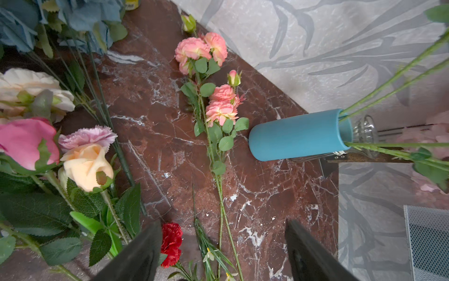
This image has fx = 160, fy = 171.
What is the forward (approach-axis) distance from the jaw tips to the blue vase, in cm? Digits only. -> 21.0
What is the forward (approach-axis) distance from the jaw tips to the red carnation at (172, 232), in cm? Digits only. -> 10.8
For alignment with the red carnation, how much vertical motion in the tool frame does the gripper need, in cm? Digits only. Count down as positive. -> 16.3
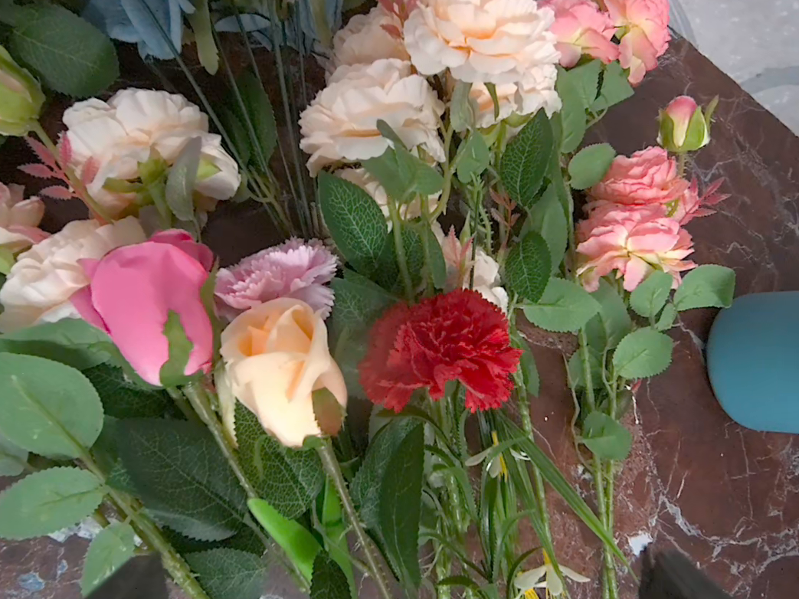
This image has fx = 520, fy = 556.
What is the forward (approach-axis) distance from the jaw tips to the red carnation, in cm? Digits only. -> 12.7
